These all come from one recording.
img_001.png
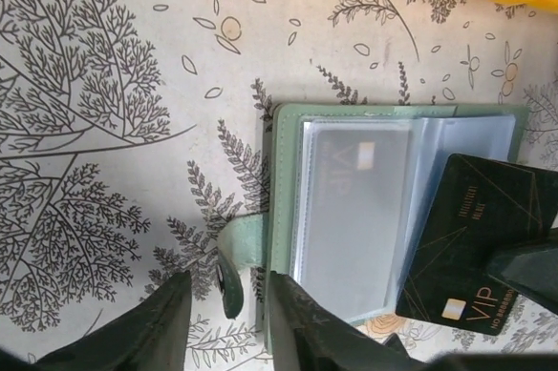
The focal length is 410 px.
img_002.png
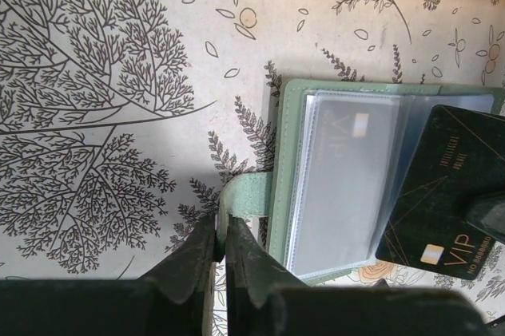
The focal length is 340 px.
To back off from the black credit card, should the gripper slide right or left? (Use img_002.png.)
left
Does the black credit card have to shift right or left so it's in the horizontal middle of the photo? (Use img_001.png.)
left
